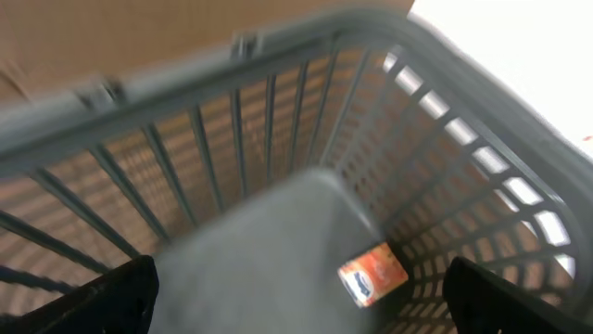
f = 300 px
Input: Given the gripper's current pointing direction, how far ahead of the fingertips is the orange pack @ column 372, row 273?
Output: 22.4 cm
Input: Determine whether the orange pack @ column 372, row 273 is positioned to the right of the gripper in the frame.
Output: yes
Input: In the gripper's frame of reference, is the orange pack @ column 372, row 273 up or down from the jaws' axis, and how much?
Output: 22.8 cm down
